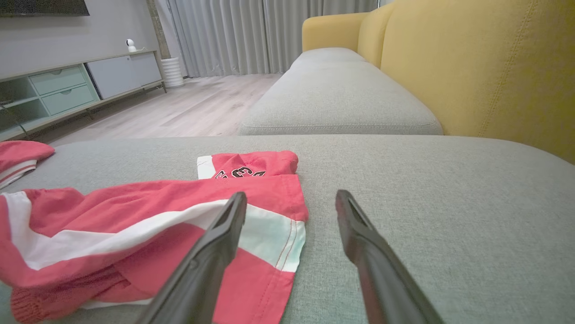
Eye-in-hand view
Q1. More than 8.8 cm between the camera and the spot at (424, 219)? Return JSON.
A1. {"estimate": true}

Q2. For this image, determine the depth of the spot at (425, 15). In cm, please. Return JSON.
A2. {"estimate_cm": 72.9}

Q3. Could you estimate how far the spot at (532, 79) is from the camera? In cm, please. Return JSON.
A3. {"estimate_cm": 38.7}

